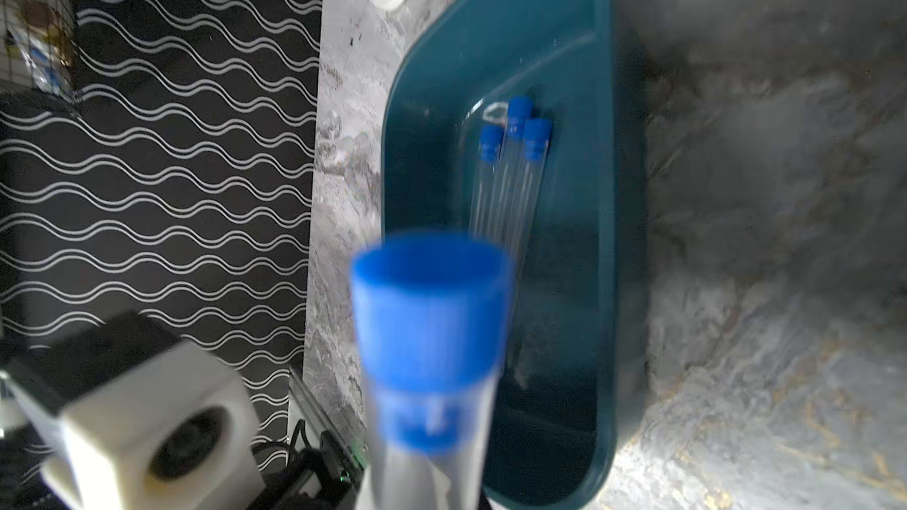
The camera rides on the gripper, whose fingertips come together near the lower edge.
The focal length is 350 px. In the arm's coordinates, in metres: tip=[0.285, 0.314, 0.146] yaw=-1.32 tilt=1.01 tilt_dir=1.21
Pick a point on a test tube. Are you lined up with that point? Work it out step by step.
Test tube: pixel (492, 133)
Spot straight below the gripper: (631, 415)
Error right in the image ≈ -0.083 m
Error up in the image ≈ 0.164 m
Image right, in the arm's axes = (cos(yaw), sin(yaw)) = (cos(-1.32), sin(-1.32)) = (0.248, -0.969)
Image up, in the arm's axes = (-sin(yaw), cos(yaw)) = (0.969, 0.248)
Move = error right × image right + error up × image up = -0.083 × (0.248, -0.969) + 0.164 × (0.969, 0.248) = (0.138, 0.121) m
Goal = tip + move = (0.285, 0.314) + (0.138, 0.121) = (0.423, 0.435) m
Distance to move = √(0.138² + 0.121²) = 0.184 m
Lined up (within 0.02 m)? 0.184 ≥ 0.02, so no
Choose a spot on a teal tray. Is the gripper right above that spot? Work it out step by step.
Teal tray: pixel (554, 49)
Spot straight below the gripper: (631, 415)
Error right in the image ≈ -0.035 m
Error up in the image ≈ 0.192 m
Image right, in the arm's axes = (cos(yaw), sin(yaw)) = (cos(-1.32), sin(-1.32)) = (0.248, -0.969)
Image up, in the arm's axes = (-sin(yaw), cos(yaw)) = (0.969, 0.248)
Move = error right × image right + error up × image up = -0.035 × (0.248, -0.969) + 0.192 × (0.969, 0.248) = (0.177, 0.082) m
Goal = tip + move = (0.285, 0.314) + (0.177, 0.082) = (0.462, 0.396) m
Distance to move = √(0.177² + 0.082²) = 0.195 m
Lined up (within 0.02 m)? 0.195 ≥ 0.02, so no
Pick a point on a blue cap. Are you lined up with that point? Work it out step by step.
Blue cap: pixel (537, 126)
Spot straight below the gripper: (631, 415)
Error right in the image ≈ -0.044 m
Error up in the image ≈ 0.151 m
Image right, in the arm's axes = (cos(yaw), sin(yaw)) = (cos(-1.32), sin(-1.32)) = (0.248, -0.969)
Image up, in the arm's axes = (-sin(yaw), cos(yaw)) = (0.969, 0.248)
Move = error right × image right + error up × image up = -0.044 × (0.248, -0.969) + 0.151 × (0.969, 0.248) = (0.135, 0.080) m
Goal = tip + move = (0.285, 0.314) + (0.135, 0.080) = (0.420, 0.394) m
Distance to move = √(0.135² + 0.080²) = 0.157 m
Lined up (within 0.02 m)? 0.157 ≥ 0.02, so no
